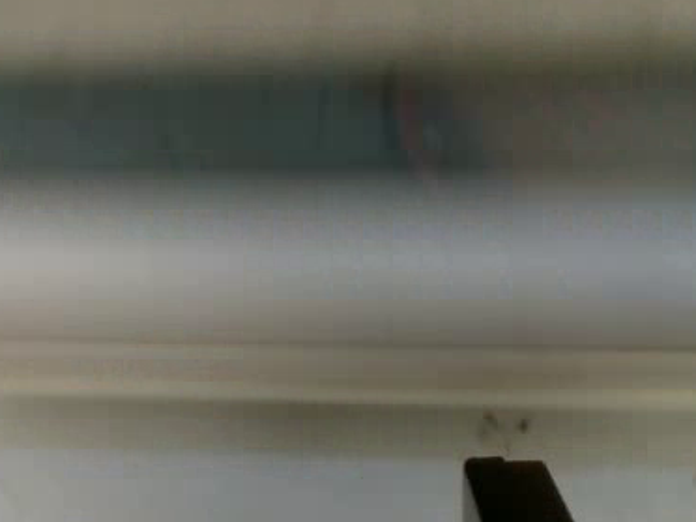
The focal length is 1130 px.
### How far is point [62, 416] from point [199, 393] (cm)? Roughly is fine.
5 cm

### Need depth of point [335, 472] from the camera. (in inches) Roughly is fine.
16 in

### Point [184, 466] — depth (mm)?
405 mm

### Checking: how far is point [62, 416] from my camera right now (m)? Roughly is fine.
0.42 m

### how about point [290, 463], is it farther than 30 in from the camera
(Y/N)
N

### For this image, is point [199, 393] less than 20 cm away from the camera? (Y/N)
N

